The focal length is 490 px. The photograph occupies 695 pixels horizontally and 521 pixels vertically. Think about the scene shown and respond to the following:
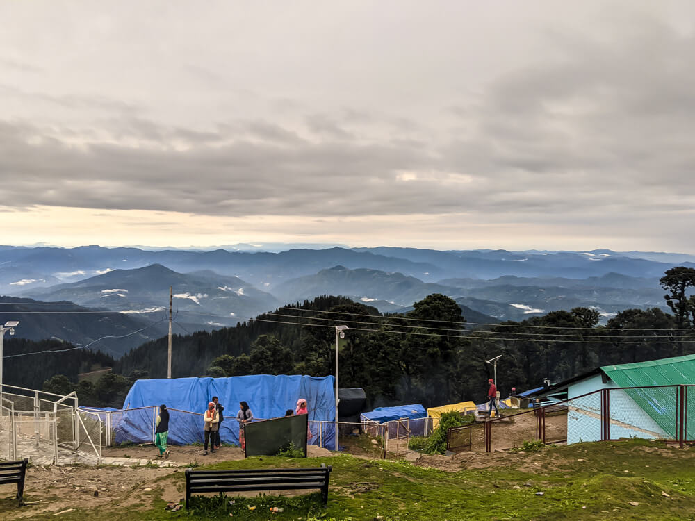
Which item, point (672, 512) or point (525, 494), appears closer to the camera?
point (672, 512)

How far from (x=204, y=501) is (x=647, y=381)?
17.1m

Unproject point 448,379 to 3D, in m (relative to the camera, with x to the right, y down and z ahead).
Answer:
(14.41, 16.99, 69.69)

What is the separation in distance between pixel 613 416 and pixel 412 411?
18874mm

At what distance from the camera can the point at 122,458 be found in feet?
48.6

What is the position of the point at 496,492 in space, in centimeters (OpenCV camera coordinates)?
(279, 434, 916)

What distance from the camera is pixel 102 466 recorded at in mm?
12516

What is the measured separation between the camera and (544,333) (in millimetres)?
72812

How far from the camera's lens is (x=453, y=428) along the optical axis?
19.2m

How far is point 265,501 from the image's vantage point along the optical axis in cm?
791

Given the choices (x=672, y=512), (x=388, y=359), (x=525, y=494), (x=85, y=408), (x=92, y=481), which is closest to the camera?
(x=672, y=512)

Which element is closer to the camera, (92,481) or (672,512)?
(672,512)

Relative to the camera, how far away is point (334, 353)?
2317 inches

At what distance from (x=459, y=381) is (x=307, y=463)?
62790mm

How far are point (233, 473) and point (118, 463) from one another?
26.0ft

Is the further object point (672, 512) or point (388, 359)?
point (388, 359)

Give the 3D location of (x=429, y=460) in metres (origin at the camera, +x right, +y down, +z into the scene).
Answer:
(2.58, 6.34, 15.45)

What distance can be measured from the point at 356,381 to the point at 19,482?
1954 inches

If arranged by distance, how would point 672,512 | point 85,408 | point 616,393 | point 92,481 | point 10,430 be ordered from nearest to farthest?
1. point 672,512
2. point 92,481
3. point 10,430
4. point 616,393
5. point 85,408

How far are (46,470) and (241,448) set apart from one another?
5958mm

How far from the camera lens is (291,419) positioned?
1195 centimetres

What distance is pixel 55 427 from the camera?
41.2 ft

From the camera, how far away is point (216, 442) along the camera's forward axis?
16.5 meters
